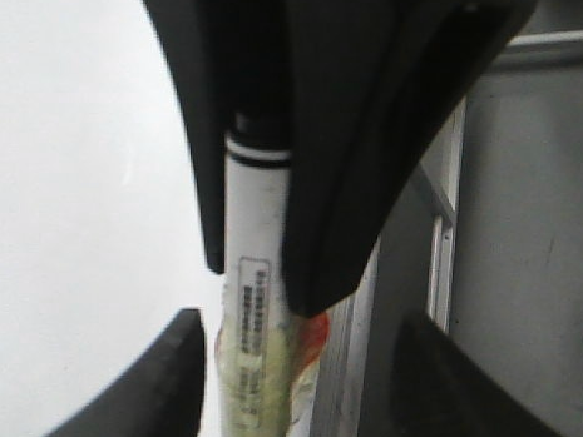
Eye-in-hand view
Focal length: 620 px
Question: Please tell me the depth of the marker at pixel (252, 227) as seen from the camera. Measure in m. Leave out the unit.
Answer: 0.11

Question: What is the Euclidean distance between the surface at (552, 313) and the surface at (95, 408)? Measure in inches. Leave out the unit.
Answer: 41

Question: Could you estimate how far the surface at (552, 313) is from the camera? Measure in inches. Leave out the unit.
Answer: 40

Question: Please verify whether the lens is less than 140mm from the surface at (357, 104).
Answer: yes

